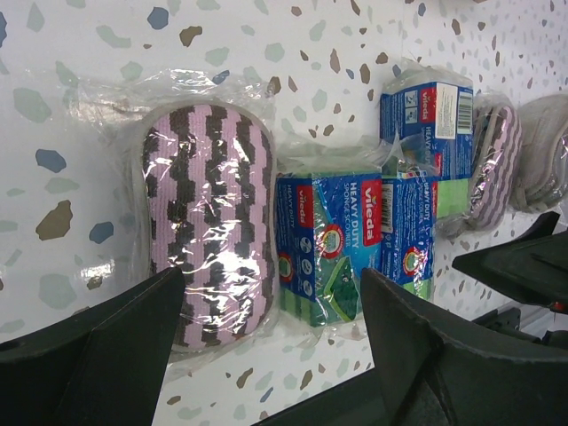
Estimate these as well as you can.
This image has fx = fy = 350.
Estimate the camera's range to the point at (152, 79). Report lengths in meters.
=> 0.23 meters
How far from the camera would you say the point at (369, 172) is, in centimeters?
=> 27 centimeters
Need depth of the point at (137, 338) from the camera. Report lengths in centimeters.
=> 10 centimeters
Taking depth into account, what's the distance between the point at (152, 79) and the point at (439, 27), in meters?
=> 0.34 meters
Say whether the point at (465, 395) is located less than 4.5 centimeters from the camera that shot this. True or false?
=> false
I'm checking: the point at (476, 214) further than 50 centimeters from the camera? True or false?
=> false
